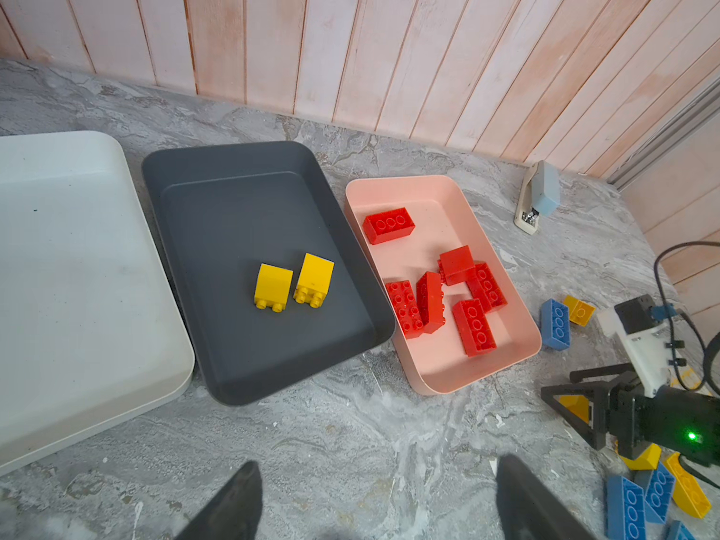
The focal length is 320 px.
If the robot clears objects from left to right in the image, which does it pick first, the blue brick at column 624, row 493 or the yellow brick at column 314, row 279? the yellow brick
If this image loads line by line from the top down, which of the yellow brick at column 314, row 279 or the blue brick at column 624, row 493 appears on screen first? the yellow brick
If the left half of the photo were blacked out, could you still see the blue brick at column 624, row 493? yes
